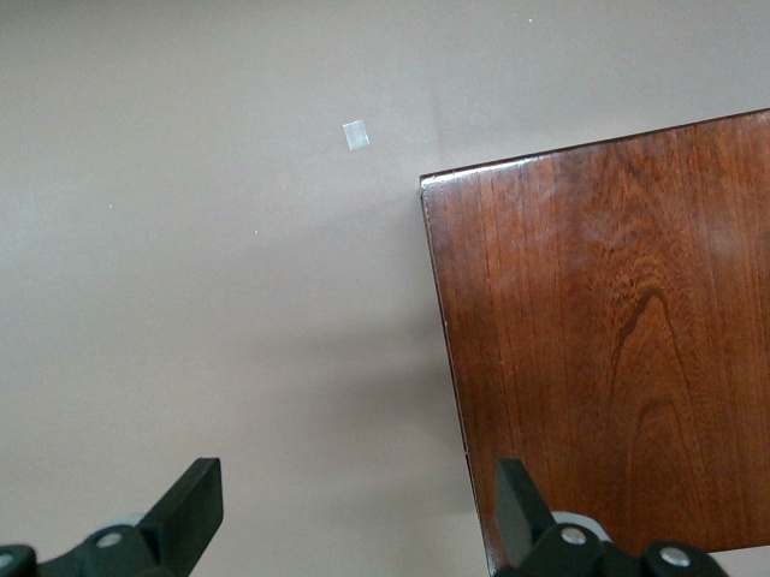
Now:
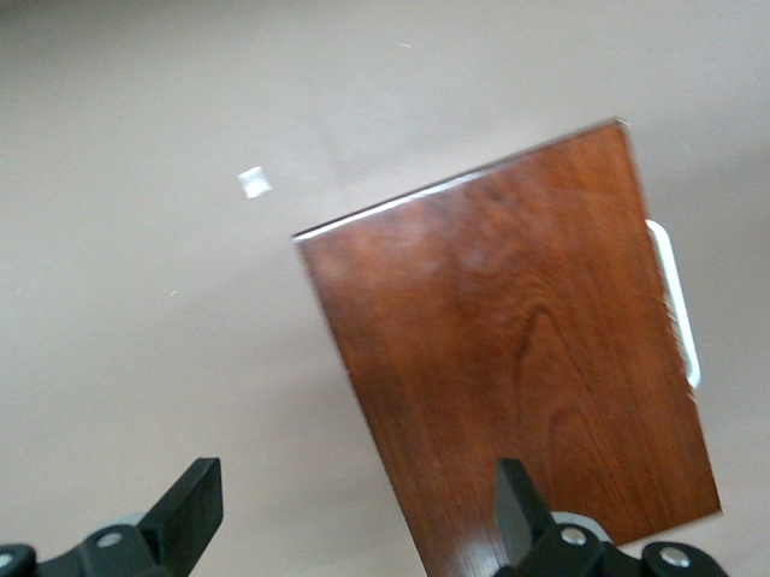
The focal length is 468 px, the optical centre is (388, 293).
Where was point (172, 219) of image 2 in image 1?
[269, 158]
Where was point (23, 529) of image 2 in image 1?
[74, 437]
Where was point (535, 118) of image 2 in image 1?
[649, 113]
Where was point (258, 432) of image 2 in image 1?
[313, 383]
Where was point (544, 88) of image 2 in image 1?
[664, 84]
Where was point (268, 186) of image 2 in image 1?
[369, 141]
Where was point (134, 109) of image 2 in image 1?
[252, 45]
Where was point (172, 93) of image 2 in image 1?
[292, 34]
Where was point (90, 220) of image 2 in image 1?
[190, 147]
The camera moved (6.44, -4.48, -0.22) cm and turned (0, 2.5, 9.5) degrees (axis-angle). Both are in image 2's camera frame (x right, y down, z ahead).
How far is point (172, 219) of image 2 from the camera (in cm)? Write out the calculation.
In image 1: (269, 158)
Lens distortion: small
With the camera's turn undone = (269, 158) rotated by (0, -2.5, -9.5) degrees = (226, 180)
Disparity in x = 226 - 172 = 54 px
Pixels from centre = 226 - 388 = -162 px
Depth = (focal length * move right - pixels from centre * move ahead) / disparity = (468 * 6.44 - (-162) * (-0.22)) / 54 = (3013.92 - 35.64) / 54 = 2978.28 / 54 = 55.2 cm
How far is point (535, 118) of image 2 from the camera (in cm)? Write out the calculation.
In image 1: (649, 113)
Lens distortion: small
With the camera's turn undone = (649, 113) rotated by (0, -2.5, -9.5) degrees = (591, 79)
Disparity in x = 591 - 535 = 56 px
Pixels from centre = 591 - 388 = 203 px
Depth = (focal length * move right - pixels from centre * move ahead) / disparity = (468 * 6.44 - 203 * (-0.22)) / 56 = (3013.92 - (-44.66)) / 56 = 3058.58 / 56 = 54.6 cm
